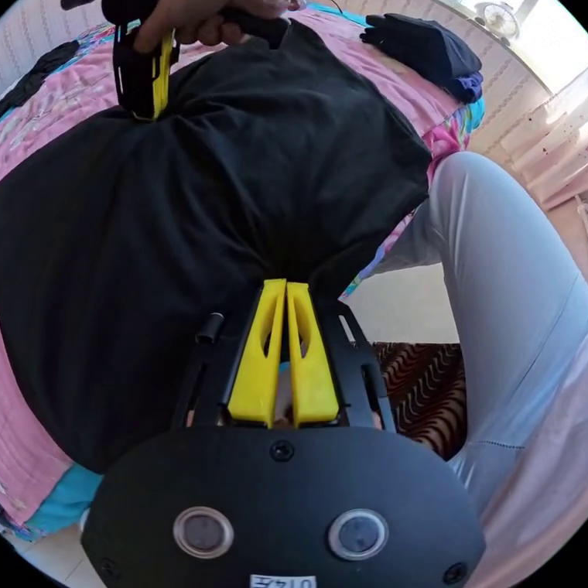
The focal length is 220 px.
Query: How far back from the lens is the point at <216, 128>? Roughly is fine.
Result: About 5 inches.
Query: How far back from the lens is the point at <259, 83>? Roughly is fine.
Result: About 6 inches.
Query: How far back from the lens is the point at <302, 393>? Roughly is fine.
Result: About 3 inches.
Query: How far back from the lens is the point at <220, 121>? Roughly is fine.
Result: About 5 inches.
